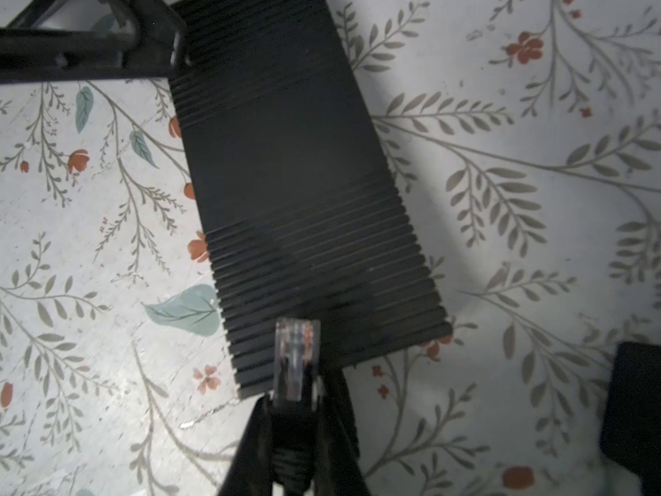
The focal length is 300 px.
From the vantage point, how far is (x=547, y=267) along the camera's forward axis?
0.119 m

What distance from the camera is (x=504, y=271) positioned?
11.9 centimetres

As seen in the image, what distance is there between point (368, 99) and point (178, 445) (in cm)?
15.2

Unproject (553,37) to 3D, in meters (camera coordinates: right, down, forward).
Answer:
(0.088, -0.079, 0.131)

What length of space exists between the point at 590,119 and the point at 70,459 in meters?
0.239

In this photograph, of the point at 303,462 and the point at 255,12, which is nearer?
the point at 303,462

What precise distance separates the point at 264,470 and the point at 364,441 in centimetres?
5.6

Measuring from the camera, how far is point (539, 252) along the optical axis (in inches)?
4.70

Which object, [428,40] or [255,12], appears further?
[428,40]

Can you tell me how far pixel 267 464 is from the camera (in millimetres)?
69

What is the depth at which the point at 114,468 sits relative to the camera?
0.113 meters

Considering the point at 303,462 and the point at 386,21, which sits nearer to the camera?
the point at 303,462

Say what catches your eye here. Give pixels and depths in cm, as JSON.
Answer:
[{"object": "plug", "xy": [296, 353], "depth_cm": 8.0}]

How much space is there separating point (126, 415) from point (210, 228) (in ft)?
0.272

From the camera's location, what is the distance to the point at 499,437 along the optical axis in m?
0.111

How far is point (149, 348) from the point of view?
0.391 ft

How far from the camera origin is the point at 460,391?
0.373ft

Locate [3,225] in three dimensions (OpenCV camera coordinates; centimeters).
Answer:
(-16.0, -1.0, 13.0)
